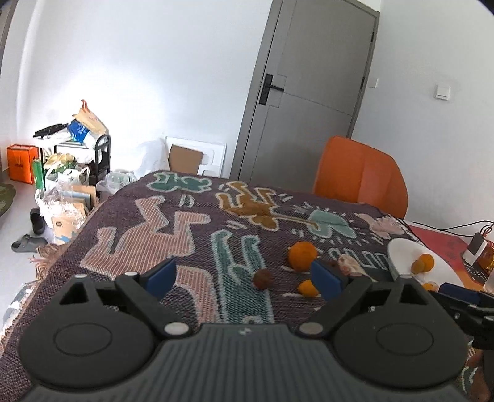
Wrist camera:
Input: Grasp planning: width of the small brown fruit at (262,279)? Answer in a sentence.
Output: My estimate is 0.025m.
Input: Ranking the pale peeled segment at (348,264) and the cart at (67,163) by distance from the camera, which comes out farther? Answer in a sentence.
Output: The cart is deeper.
Input: Let me know the depth of the white plate at (399,256). Tell me briefly.
Output: About 0.354m.
Input: How much is the distance from the grey door at (311,77) to the orange chair at (359,174)? Tell me briefly.
Output: Best guess: 1.042m.
